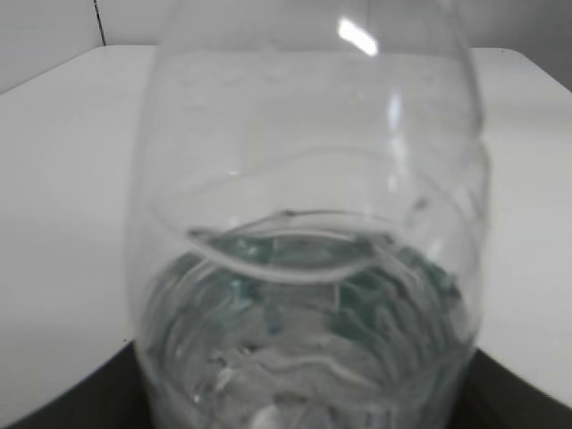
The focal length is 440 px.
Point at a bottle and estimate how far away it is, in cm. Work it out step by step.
Position in the image: (307, 222)
Edges: (129, 214), (485, 214)
Apparent size = 485 - 129 = 356 px
Actual size ~ 21.7 cm
Distance from the camera = focal length * actual size / apparent size = 440 * 21.7 / 356 = 26.8 cm
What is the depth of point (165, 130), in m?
0.349
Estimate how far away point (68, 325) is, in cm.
19.8
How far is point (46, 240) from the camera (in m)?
0.248
